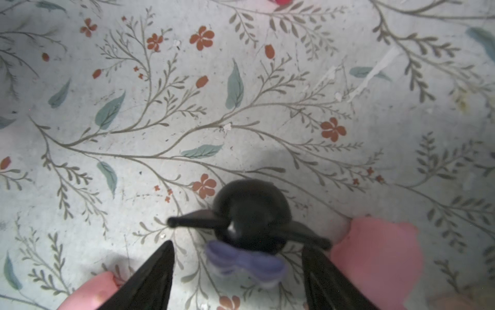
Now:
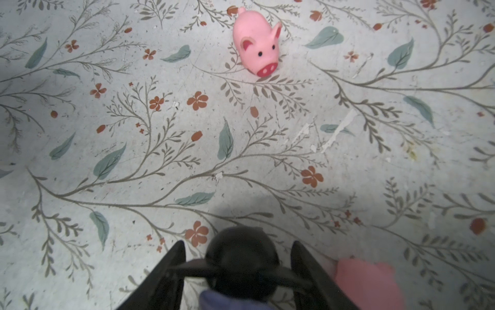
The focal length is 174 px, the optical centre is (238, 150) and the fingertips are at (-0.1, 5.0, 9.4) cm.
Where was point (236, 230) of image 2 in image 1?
[245, 183]
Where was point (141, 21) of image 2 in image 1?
out of view
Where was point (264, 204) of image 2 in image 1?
[276, 159]
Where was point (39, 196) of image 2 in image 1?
[46, 146]
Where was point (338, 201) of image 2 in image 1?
[361, 157]
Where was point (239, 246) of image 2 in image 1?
[248, 199]
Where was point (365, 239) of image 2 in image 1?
[386, 198]
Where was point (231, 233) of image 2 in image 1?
[239, 186]
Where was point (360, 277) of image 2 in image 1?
[377, 235]
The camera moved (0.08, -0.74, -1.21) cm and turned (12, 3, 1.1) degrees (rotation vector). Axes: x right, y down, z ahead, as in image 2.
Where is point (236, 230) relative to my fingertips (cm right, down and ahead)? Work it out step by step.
In image 1: (245, 183)
Lens distortion: small
Without the rotation = (245, 183) rotated by (-12, -3, -1.1) degrees = (237, 223)
Parallax in y = 223 - 230 = -7 px, too small to triangulate
Depth ≈ 8.6 cm
Right of the camera ≈ -0.1 cm
Down from the camera ≈ 3.6 cm
Offset = (right, down, depth) - fingertips = (-0.1, 3.6, 8.6) - (-0.1, 5.0, 9.4) = (0.0, -1.4, -0.8) cm
Between the fingers? maybe
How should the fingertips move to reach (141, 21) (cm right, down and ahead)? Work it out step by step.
In image 1: out of view, so can't triangulate
Depth ≈ 17.2 cm
Right of the camera ≈ -9.6 cm
Down from the camera ≈ -12.0 cm
Offset = (right, down, depth) - fingertips = (-9.6, -12.0, 17.2) - (-0.1, 5.0, 9.4) = (-9.5, -17.0, 7.8) cm
Between the fingers? no
